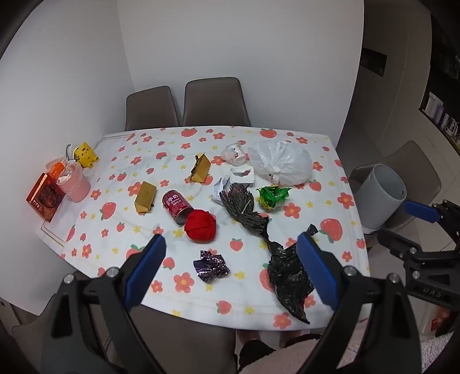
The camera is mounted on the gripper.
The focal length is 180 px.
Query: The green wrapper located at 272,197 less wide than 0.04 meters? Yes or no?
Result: no
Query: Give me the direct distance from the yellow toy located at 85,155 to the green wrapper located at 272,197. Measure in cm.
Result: about 90.9 centimeters
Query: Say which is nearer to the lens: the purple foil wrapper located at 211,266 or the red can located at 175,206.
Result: the purple foil wrapper
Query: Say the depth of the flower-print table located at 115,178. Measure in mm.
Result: about 629 millimeters
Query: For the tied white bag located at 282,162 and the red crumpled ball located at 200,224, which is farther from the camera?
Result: the tied white bag
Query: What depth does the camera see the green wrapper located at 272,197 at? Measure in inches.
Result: about 17.5 inches
